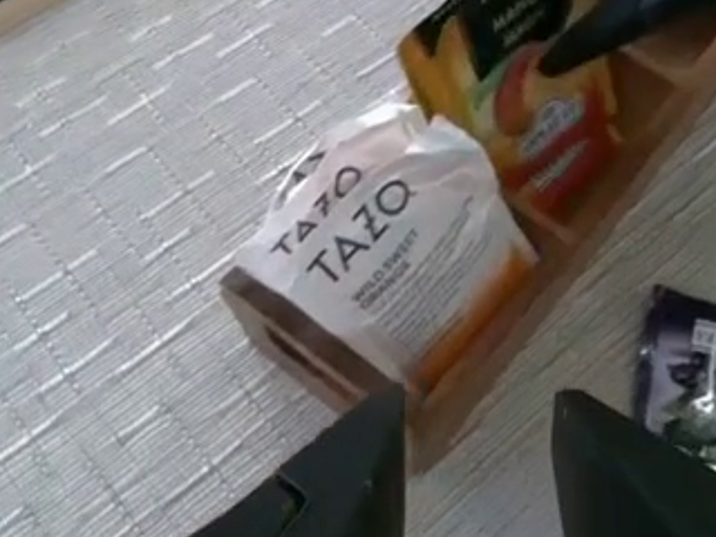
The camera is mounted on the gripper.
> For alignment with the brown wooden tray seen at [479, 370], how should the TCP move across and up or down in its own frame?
The gripper should go 0.2 inches to the right and 1.7 inches down.
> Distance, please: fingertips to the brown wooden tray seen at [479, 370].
It's 4.7 inches.
